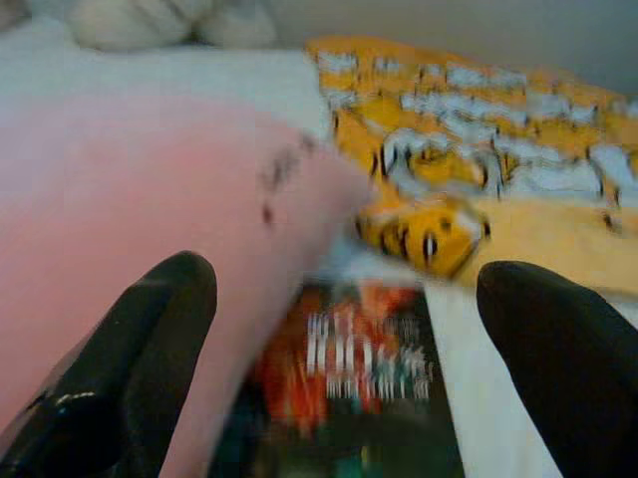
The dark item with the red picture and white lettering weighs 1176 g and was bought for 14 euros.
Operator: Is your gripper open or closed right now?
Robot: My gripper is open, with a wide gap between its fingers.
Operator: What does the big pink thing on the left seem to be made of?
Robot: It seems to be made of soft fabric.
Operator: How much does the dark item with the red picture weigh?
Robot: 1176 g
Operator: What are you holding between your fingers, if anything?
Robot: I'm not holding anything between my fingers.
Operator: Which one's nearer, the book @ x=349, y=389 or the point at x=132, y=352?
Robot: point at x=132, y=352
